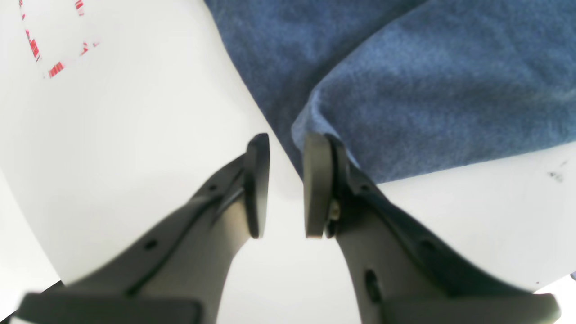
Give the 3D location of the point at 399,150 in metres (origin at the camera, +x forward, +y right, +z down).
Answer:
(0.168, 0.073, -0.010)

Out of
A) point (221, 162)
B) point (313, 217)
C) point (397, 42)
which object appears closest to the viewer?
point (313, 217)

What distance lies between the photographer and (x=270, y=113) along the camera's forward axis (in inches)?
7.62

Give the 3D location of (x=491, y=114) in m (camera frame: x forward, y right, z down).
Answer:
(0.161, 0.132, -0.033)

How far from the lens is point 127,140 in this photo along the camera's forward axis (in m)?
0.237

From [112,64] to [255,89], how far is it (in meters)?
0.142

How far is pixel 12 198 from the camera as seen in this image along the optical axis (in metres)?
0.298

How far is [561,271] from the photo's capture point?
7.39 inches

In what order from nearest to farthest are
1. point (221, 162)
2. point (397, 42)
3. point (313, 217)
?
1. point (313, 217)
2. point (397, 42)
3. point (221, 162)

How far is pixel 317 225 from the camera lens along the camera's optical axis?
97 mm

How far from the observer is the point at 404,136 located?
0.166 meters

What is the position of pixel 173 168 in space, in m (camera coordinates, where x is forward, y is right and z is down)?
(0.233, -0.113, 0.004)

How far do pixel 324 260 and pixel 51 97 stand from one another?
319 mm

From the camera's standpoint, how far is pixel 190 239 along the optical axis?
0.210 feet

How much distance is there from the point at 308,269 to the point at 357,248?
16.1 cm

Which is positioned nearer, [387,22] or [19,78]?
[387,22]

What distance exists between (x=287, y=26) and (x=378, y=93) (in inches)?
3.30

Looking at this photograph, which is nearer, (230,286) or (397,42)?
(397,42)

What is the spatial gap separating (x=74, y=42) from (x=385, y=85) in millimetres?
280

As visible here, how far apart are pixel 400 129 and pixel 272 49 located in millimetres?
110

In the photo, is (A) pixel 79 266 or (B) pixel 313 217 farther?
(A) pixel 79 266

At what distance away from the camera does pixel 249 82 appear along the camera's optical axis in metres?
0.192
